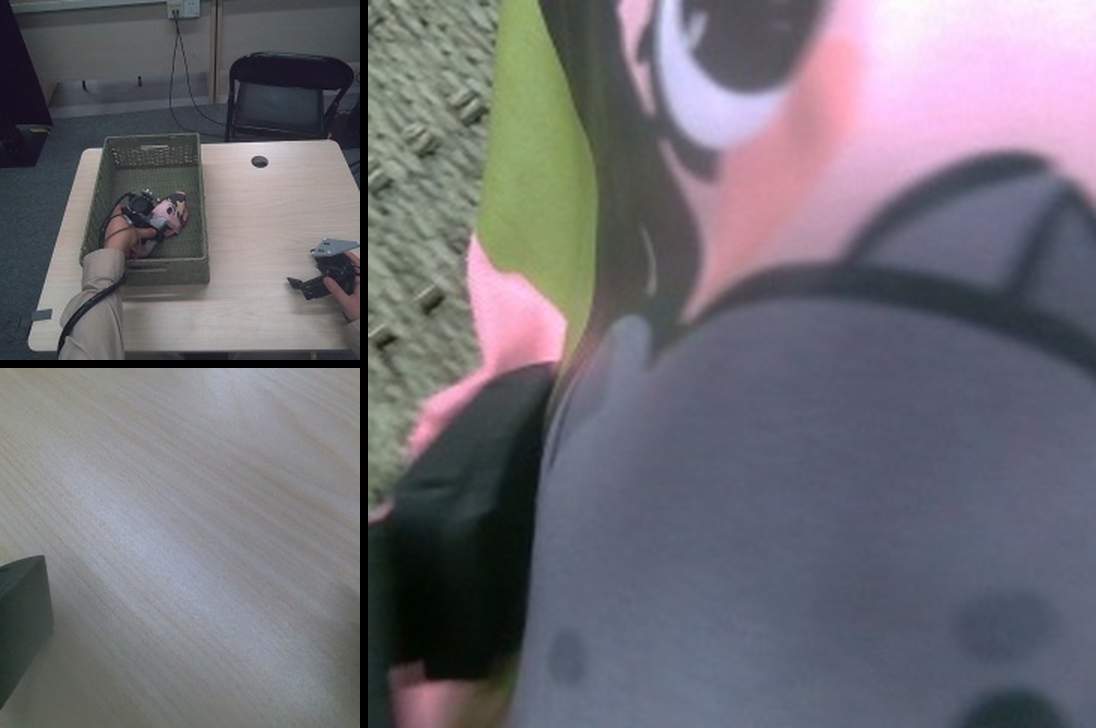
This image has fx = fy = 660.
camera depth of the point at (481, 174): 11.0 centimetres
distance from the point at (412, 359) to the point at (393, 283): 1.3 centimetres
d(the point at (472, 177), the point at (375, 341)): 3.2 centimetres
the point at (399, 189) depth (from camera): 10.9 centimetres
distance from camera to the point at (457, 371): 10.7 centimetres
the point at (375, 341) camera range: 10.6 centimetres
